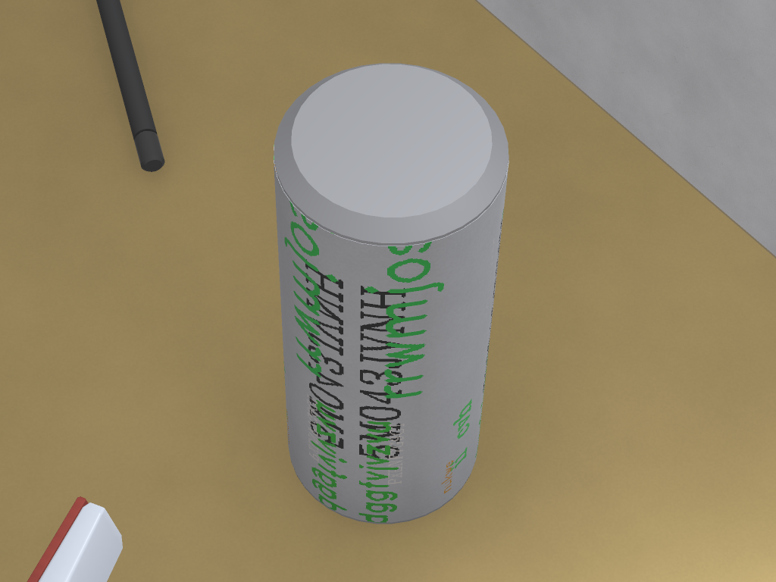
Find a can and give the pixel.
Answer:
(387, 284)

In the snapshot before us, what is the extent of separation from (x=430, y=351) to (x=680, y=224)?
0.518 feet

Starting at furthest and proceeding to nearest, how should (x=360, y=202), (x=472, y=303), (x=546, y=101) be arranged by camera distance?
(x=546, y=101), (x=472, y=303), (x=360, y=202)

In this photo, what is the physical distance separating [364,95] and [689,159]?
2.436ft

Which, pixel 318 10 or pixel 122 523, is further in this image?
pixel 318 10

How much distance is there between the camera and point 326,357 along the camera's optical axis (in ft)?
1.476

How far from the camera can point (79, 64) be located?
0.610m

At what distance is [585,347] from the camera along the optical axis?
54.8 centimetres

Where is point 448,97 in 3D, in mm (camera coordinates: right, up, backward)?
(14, 44, -426)

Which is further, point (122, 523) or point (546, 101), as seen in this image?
point (546, 101)

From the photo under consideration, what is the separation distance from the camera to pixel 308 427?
0.484 metres

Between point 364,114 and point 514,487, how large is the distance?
142 mm

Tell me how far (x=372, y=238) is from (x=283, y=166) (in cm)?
2.8

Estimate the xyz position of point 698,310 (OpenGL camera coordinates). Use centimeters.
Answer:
(9.2, -0.6, -55.7)

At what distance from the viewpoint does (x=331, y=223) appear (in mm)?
408

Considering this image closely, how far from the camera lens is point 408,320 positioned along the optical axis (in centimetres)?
43.0

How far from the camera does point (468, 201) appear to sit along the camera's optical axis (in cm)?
41.0

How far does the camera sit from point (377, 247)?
1.336ft
